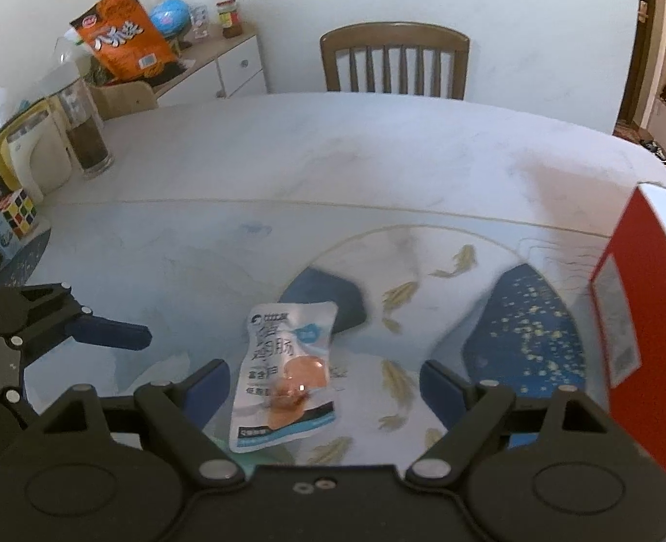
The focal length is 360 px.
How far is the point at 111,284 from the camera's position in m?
0.32

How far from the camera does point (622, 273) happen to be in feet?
0.68

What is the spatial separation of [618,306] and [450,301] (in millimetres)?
138

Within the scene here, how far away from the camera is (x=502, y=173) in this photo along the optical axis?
0.38 meters

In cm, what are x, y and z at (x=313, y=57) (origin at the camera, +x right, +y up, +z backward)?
(-6.4, 72.4, -107.5)

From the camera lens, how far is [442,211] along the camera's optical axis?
1.118 feet

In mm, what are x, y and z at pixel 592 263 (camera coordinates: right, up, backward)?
(249, 9, -281)

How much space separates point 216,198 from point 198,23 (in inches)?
41.18

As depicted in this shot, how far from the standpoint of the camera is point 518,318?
0.25 metres

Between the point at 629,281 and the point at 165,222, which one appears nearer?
the point at 629,281

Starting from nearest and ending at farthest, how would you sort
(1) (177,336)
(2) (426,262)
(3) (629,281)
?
(3) (629,281) → (1) (177,336) → (2) (426,262)

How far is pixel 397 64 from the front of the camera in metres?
1.02

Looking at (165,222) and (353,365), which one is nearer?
(353,365)

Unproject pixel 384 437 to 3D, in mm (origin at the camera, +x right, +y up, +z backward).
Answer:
(33, -103, -206)

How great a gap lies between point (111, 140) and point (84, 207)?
0.767ft

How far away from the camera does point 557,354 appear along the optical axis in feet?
0.75

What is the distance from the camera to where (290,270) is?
307 mm

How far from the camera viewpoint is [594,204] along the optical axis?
33.7 cm

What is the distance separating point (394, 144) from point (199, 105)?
0.41 meters

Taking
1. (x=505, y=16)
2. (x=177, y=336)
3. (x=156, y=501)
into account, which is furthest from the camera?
(x=505, y=16)

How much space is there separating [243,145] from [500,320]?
39.0 centimetres

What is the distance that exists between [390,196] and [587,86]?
43.74 inches

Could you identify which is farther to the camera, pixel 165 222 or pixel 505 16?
pixel 505 16
